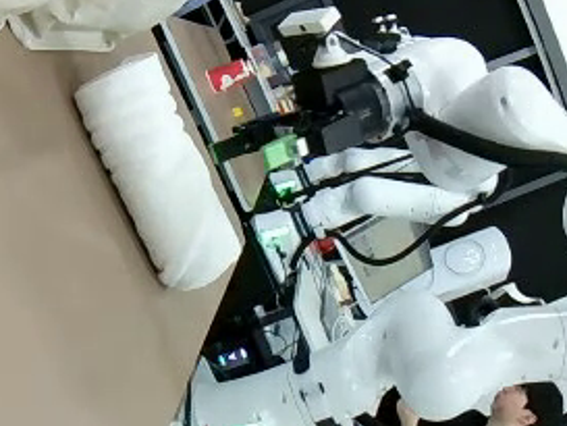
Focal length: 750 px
- The spot at pixel column 437, row 165: less than 0.4 m from camera?
- Nope.
- What's the range from the camera to the spot at pixel column 212, row 393 in m? No need to be exact.
- Approx. 1.04 m.
- Guess how far the spot at pixel column 264, row 264 is from the lens. [m] No need to be exact.
- Approx. 2.04 m.
